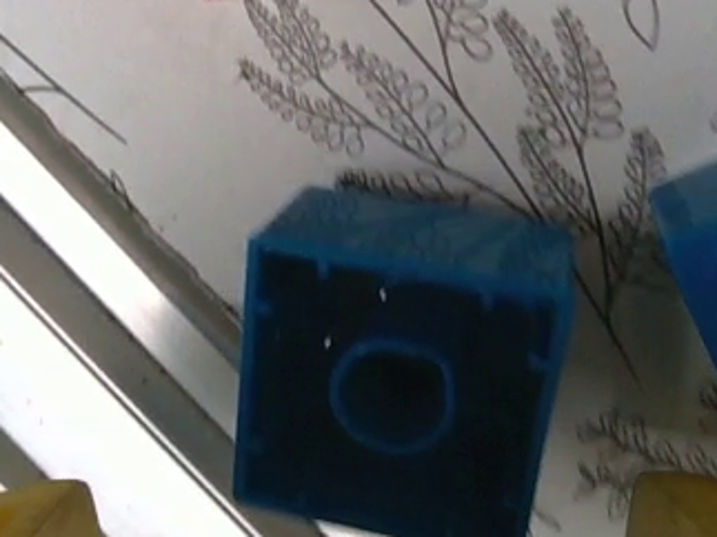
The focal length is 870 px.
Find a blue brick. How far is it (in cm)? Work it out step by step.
Position in the image: (407, 325)
Edge pixels: (244, 338), (553, 400)
Apparent size = √((553 - 244)² + (400 - 338)²) = 315 px
Actual size ≈ 3.1 cm
Distance from the camera = focal length · actual size / apparent size = 870 · 3.1 / 315 = 8.6 cm
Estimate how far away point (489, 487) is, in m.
0.087
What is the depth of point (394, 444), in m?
0.087
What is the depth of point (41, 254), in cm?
12.1
